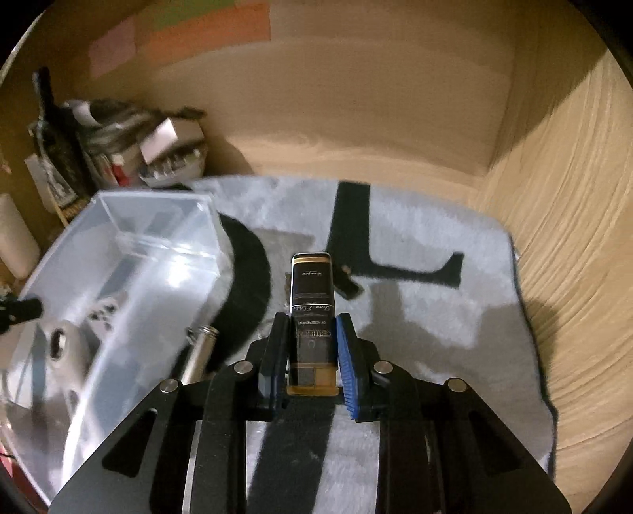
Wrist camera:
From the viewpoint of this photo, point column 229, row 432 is 4.9 cm away.
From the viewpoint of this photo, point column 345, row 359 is 8.9 cm away.
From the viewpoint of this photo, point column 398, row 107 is 25.2 cm away.
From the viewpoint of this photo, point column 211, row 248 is 20.3 cm away.
